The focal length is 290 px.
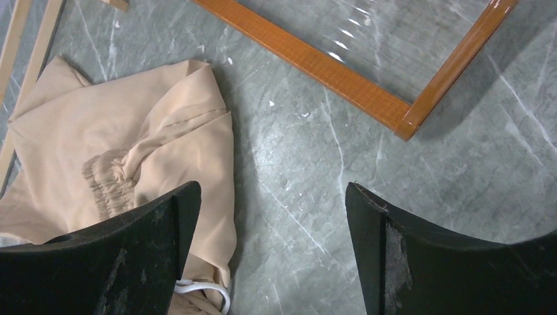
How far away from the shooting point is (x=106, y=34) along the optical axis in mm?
370

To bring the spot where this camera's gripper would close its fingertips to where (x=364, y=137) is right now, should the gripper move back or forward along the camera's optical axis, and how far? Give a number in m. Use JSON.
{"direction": "forward", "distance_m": 0.084}

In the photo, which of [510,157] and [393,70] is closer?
[510,157]

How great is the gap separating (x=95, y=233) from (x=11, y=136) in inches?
20.03

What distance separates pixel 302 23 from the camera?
258 mm

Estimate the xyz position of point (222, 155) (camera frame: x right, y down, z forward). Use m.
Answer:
(-0.059, -0.001, 0.276)

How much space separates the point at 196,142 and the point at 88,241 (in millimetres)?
208

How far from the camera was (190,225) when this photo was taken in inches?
5.29

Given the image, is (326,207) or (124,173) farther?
(124,173)

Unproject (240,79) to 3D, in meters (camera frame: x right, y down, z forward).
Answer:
(-0.043, -0.077, 0.284)

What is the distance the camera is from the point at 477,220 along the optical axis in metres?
0.20

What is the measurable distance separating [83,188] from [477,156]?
1.416 feet

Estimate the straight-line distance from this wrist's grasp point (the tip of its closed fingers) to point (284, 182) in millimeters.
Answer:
113

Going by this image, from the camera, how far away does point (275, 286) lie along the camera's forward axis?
26.2cm

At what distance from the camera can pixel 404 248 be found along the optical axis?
7.8 centimetres

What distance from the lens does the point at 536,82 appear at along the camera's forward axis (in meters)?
0.19

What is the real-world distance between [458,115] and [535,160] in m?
0.06

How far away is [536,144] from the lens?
188 millimetres

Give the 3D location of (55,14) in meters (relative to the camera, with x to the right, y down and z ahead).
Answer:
(-0.328, -0.204, 0.405)

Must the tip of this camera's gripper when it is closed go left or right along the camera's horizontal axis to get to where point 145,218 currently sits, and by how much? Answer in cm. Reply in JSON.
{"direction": "left", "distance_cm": 4.1}

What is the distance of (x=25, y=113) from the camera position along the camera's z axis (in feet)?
1.33

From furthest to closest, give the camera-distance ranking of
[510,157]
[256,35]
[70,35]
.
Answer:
[70,35] > [256,35] > [510,157]

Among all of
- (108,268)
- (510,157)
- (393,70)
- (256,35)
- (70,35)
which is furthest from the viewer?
(70,35)

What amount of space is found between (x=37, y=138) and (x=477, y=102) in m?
0.53

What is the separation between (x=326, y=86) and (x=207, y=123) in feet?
0.40

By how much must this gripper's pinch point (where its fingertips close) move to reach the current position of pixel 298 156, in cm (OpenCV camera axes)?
(1.9, -1.8, 10.7)

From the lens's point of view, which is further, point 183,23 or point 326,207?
point 183,23
